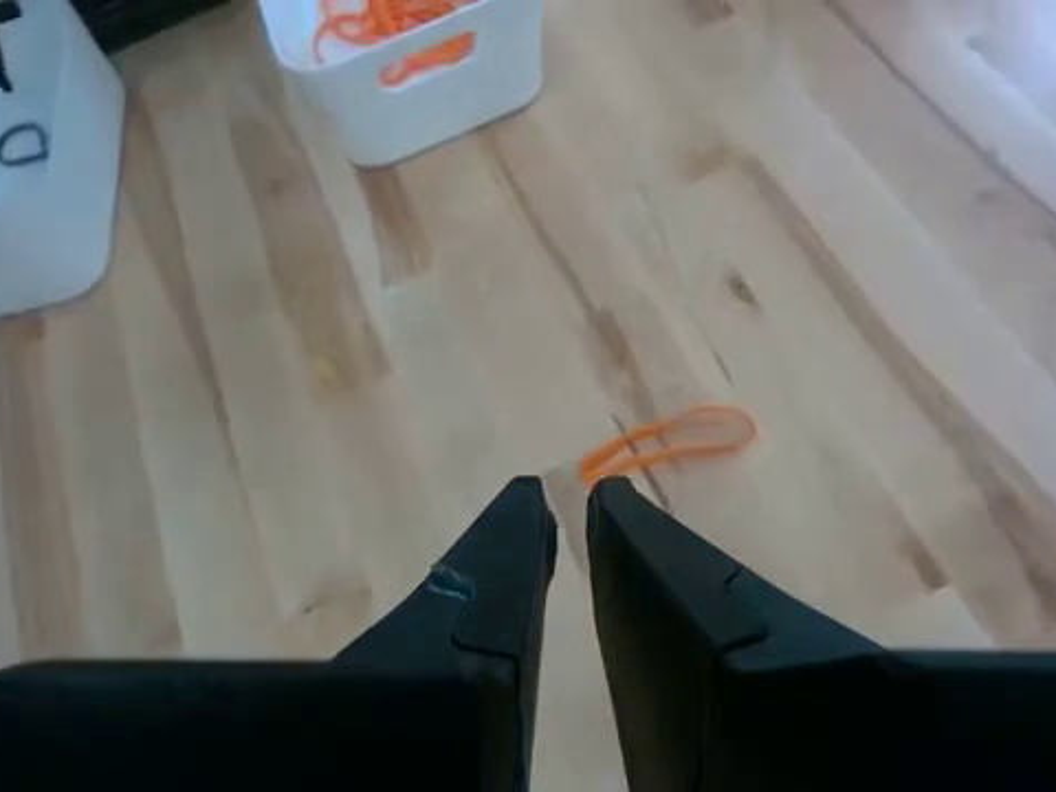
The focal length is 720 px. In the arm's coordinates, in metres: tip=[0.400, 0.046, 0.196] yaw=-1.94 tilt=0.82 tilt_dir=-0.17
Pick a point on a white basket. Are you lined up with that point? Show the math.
White basket: at (397, 119)
Where the gripper would land if lowered straight down: (640, 653)
Offset right in the image ≈ -0.109 m
Offset up in the image ≈ 0.270 m
Image right, in the arm's axes = (cos(yaw), sin(yaw)) = (cos(-1.94), sin(-1.94)) = (-0.361, -0.933)
Image up, in the arm's axes = (-sin(yaw), cos(yaw)) = (0.933, -0.361)
Move = offset right × image right + offset up × image up = -0.109 × (-0.361, -0.933) + 0.270 × (0.933, -0.361) = (0.291, 0.004) m
Target = tip + move = (0.400, 0.046) + (0.291, 0.004) = (0.691, 0.050) m
Length of the move = √(0.291² + 0.004²) = 0.291 m
Lined up (within 0.02 m)? 0.291 ≥ 0.02, so no
